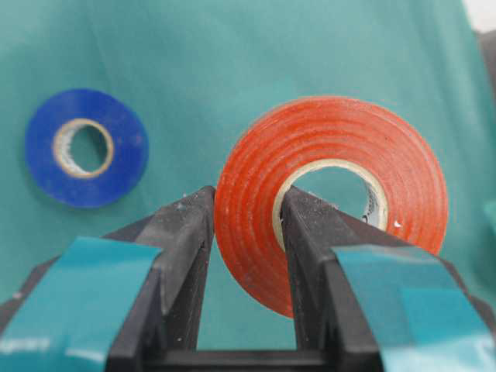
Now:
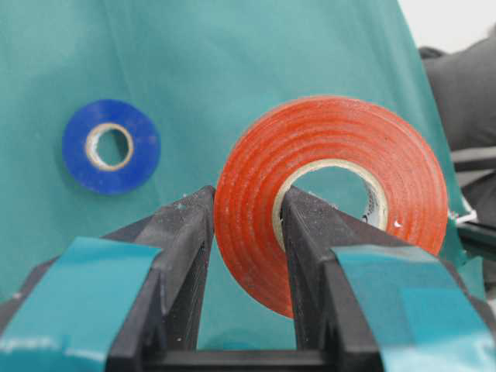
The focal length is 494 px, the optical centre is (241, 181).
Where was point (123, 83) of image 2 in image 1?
[102, 68]
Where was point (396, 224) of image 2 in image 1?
moved
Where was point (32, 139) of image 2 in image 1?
out of view
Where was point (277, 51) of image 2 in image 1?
[294, 30]
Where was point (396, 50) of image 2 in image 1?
[442, 31]
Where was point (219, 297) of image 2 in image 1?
[220, 332]
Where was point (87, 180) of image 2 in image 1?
[57, 189]
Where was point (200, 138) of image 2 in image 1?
[197, 138]
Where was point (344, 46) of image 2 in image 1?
[378, 25]
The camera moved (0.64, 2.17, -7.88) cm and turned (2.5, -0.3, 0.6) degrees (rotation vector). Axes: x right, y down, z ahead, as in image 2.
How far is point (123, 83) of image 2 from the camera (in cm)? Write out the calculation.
In image 1: (102, 68)
Lens distortion: small
Corrected for the turn = (102, 68) rotated by (-2.5, 0.3, -0.6) degrees = (105, 92)
Parallax in x = 105 - 123 = -18 px
Pixels from centre = 105 - 241 = -136 px
Depth = (focal length · move right - pixels from centre · move ahead) / parallax = (494 · 0.64 - (-136) · (-7.88)) / (-18) = (316.16 - 1071.68) / (-18) = -755.52 / (-18) = 42.0 cm
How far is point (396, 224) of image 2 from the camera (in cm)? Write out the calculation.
In image 1: it moved, so can't triangulate
Estimated depth ≈ 14.8 cm
